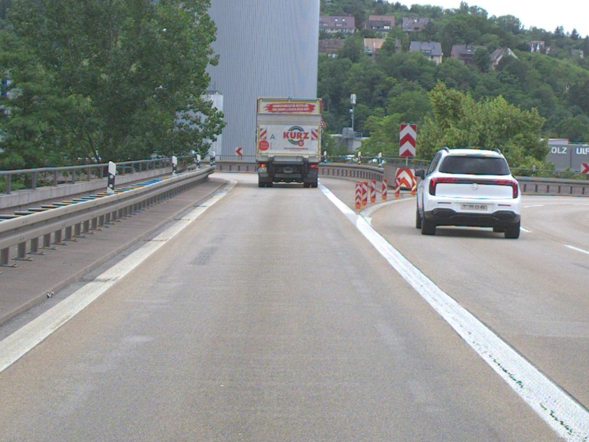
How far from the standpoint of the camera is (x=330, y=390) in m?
12.3

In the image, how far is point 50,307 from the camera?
1807 centimetres

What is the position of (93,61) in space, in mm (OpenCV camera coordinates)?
(-8420, -6661, 78820)

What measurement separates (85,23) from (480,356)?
6587 centimetres

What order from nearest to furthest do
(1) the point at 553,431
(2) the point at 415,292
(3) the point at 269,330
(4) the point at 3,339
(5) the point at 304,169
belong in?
(1) the point at 553,431 → (4) the point at 3,339 → (3) the point at 269,330 → (2) the point at 415,292 → (5) the point at 304,169

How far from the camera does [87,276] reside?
72.2 ft

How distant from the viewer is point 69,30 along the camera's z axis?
260ft

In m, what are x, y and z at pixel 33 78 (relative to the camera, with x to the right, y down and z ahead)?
(-10.76, -5.84, 77.25)

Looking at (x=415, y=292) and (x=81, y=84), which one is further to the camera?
(x=81, y=84)

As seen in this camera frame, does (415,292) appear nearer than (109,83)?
Yes

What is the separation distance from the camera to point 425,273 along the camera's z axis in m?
24.7

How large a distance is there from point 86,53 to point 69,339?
63.0 metres

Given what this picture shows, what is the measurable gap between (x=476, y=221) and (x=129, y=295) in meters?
15.1

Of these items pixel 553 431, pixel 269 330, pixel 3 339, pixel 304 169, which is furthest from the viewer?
pixel 304 169

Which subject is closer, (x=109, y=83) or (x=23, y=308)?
(x=23, y=308)

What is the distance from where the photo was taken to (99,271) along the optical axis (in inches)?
911

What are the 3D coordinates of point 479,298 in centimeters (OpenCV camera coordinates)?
(200, 84, 2034)

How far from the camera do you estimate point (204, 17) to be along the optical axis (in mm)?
78743

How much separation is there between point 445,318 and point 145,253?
436 inches

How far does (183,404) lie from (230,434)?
1185mm

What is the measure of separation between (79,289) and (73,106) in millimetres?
57324

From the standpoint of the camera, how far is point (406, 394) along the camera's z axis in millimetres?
12208

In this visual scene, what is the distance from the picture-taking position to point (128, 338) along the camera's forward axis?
50.8ft
